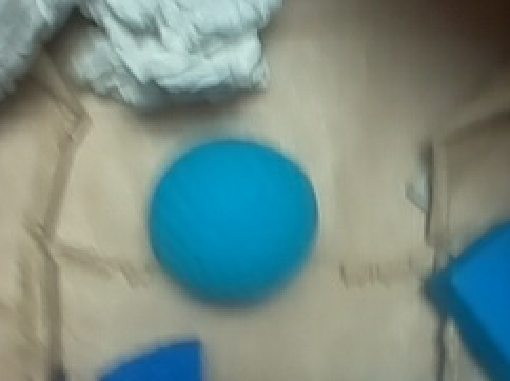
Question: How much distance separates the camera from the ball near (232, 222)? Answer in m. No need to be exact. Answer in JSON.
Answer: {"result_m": 0.16}

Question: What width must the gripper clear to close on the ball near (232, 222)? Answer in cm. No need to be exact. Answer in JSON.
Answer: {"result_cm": 4}

